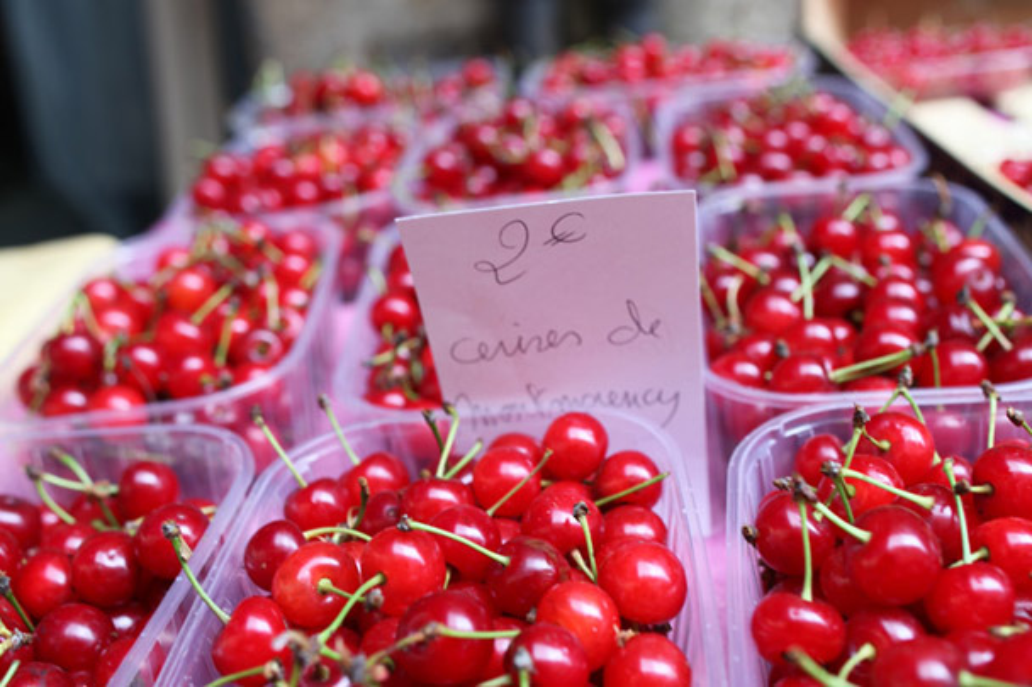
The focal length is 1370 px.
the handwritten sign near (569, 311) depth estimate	34.7 cm.
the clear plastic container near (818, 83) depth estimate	64.7 cm.
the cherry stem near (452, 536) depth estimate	29.5 cm.
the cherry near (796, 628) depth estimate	27.2 cm.
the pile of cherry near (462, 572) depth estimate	30.6 cm.
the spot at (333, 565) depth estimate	29.6 cm.
